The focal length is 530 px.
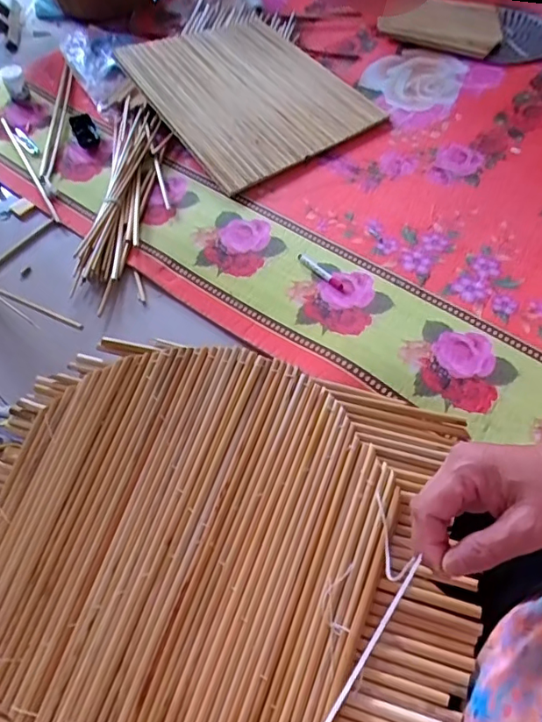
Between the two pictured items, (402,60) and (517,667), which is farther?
(402,60)

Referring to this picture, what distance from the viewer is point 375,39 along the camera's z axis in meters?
1.287

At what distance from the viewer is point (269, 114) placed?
1119 mm

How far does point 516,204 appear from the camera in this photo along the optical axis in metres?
1.003

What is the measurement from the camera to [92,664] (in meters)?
0.404

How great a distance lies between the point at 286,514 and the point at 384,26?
1178 mm

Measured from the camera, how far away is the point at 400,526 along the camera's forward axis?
1.392ft

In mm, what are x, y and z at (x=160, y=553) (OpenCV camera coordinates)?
(-90, 157, 429)

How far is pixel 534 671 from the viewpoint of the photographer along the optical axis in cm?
32.0

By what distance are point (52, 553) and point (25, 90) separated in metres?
1.225

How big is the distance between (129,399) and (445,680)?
0.336 m

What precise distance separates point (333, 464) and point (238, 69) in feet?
3.424

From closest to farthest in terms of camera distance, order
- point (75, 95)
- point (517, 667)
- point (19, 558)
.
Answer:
1. point (517, 667)
2. point (19, 558)
3. point (75, 95)

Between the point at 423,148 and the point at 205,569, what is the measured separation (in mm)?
967

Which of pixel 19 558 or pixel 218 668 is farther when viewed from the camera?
pixel 19 558

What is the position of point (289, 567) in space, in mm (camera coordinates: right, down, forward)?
(15, 161, 410)

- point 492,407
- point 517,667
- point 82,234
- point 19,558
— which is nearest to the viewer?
point 517,667

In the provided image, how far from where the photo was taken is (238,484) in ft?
1.456

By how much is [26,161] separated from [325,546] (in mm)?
1085

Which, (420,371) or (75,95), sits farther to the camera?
(75,95)

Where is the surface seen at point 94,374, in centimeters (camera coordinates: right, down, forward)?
(-16.4, 1.3, 48.8)

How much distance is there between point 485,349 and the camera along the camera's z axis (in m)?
0.851

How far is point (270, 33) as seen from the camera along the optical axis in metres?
1.236
